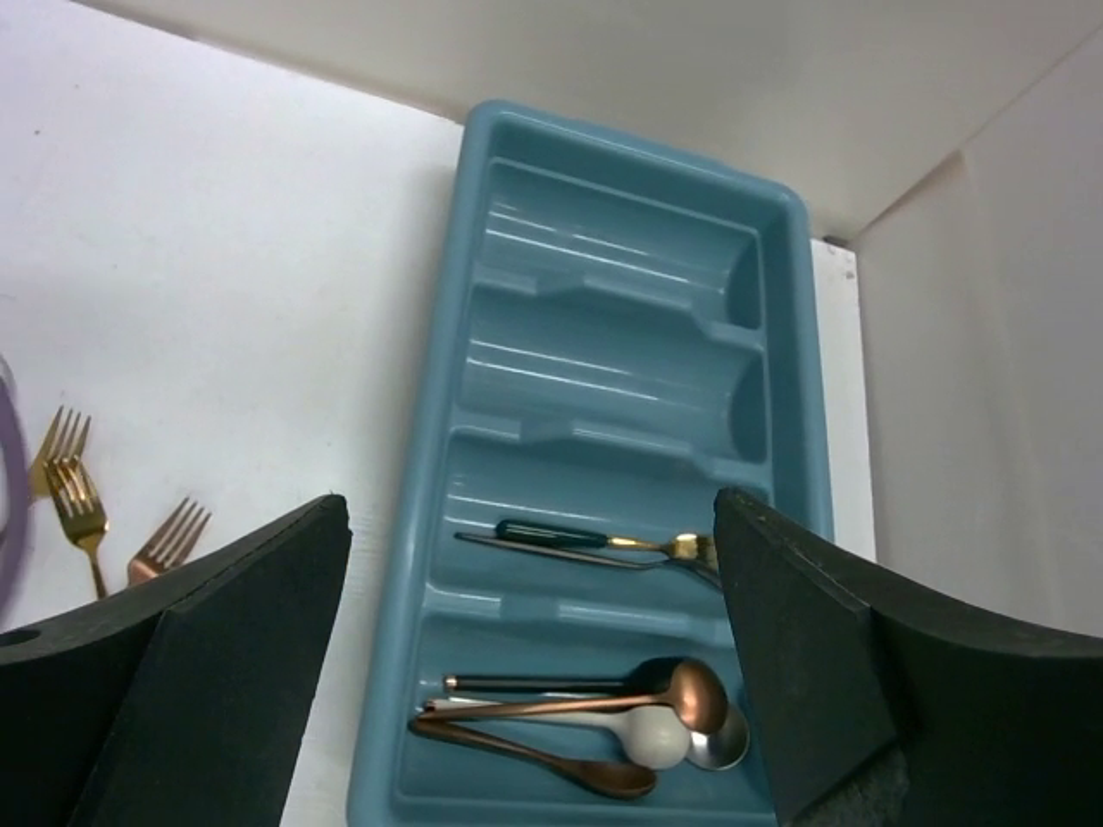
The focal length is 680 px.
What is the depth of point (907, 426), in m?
0.602
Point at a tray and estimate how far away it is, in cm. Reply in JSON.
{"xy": [623, 369], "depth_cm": 55.5}
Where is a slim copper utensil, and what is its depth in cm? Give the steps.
Position in the image: (614, 779)
Edges: (415, 733), (654, 788)
Size in pixels = √((654 − 415)² + (788 − 733)²) = 245 px
Actual size ≈ 15.3 cm
Depth = focal length × actual size ÷ size in pixels = 680 × 15.3 ÷ 245 = 42.5 cm
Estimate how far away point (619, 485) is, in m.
0.511
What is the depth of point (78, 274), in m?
0.476
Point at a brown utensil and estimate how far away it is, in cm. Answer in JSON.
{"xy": [695, 693], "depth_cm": 45.5}
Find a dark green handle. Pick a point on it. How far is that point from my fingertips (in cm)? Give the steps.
Where the fingertips would meet: at (530, 506), depth ≈ 14.9 cm
Dark green handle: at (510, 529), depth ≈ 48.8 cm
Forward = object depth − fingertip depth = 48.8 − 14.9 = 33.9 cm
Right of the fingertips ≈ -2.6 cm
Down from the fingertips ≈ 6.0 cm
Straight-line distance = √(forward² + right² + down²) = √(33.9² + (-2.6)² + 6.0²) = 34.5 cm
